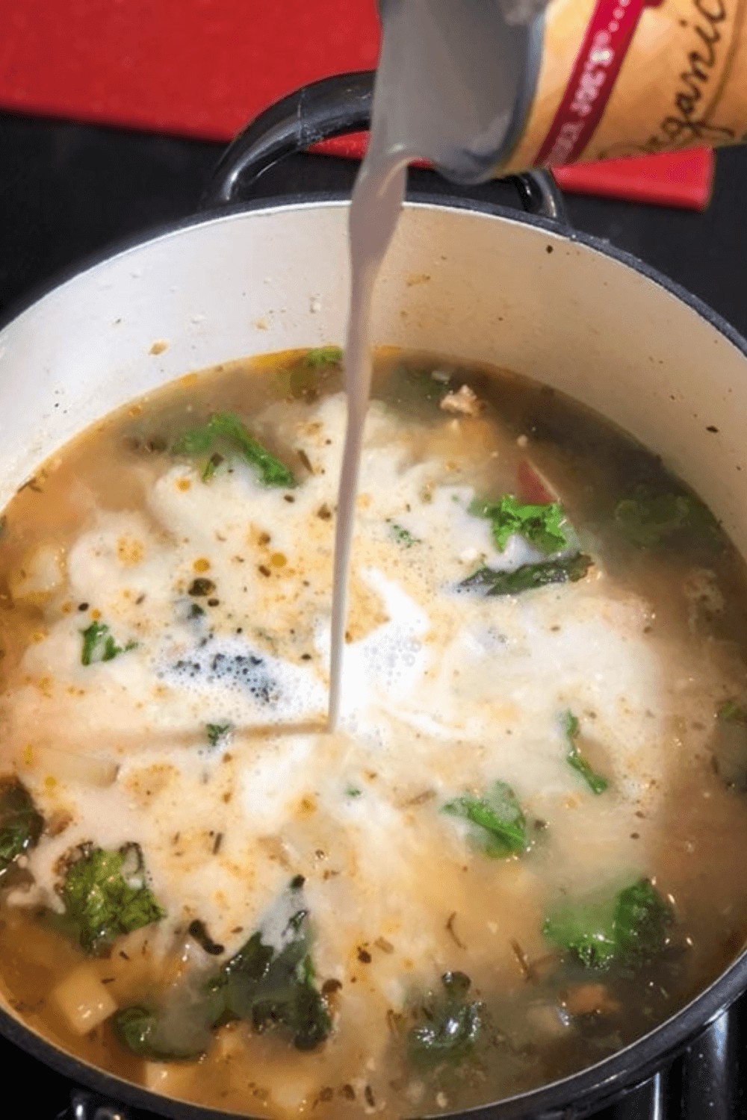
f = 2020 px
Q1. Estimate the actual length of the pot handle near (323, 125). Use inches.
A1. 4.2 inches.

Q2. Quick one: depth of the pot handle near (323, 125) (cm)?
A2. 67.6 centimetres.

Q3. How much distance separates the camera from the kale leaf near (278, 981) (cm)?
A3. 64.7 centimetres.

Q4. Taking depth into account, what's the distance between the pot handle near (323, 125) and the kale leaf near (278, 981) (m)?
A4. 0.283 metres.

